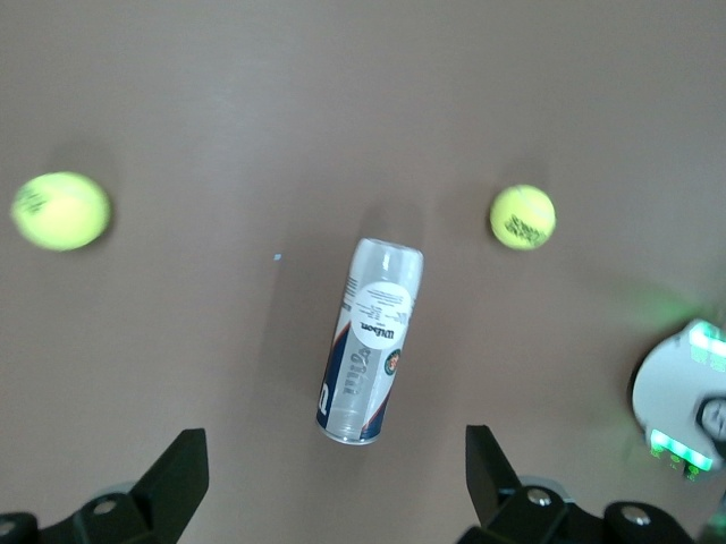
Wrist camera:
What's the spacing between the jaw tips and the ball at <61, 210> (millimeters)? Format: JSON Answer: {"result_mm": 343}
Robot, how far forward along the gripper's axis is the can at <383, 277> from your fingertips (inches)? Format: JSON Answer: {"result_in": 11.1}
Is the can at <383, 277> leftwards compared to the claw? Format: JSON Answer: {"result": false}
